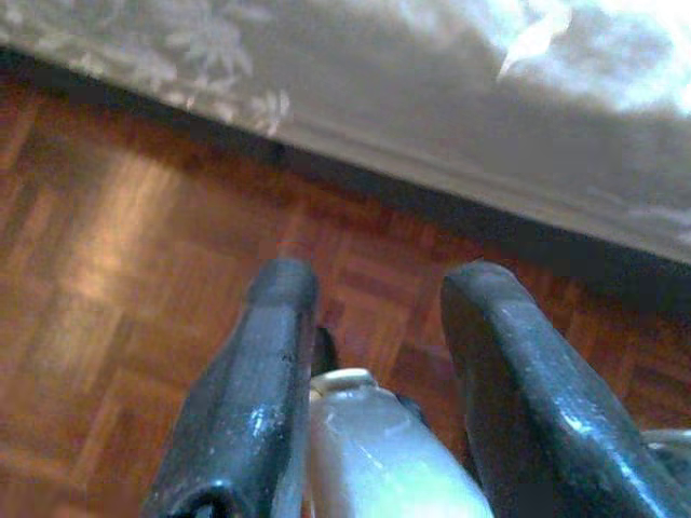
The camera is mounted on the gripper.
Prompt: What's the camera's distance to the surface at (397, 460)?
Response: Maybe 6.9 inches.

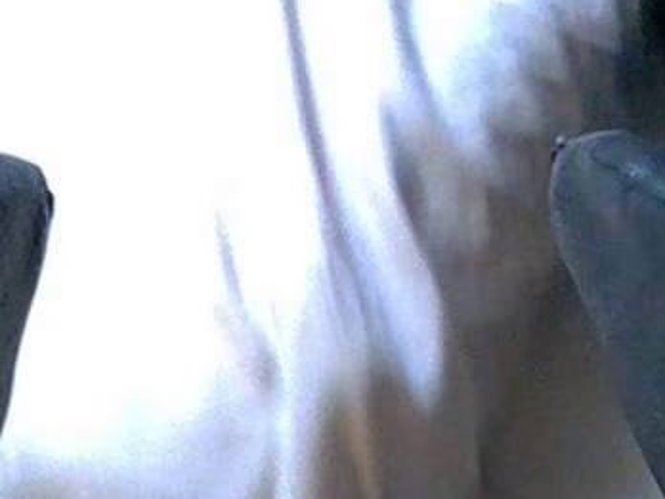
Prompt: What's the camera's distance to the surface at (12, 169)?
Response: Maybe 3.5 inches.

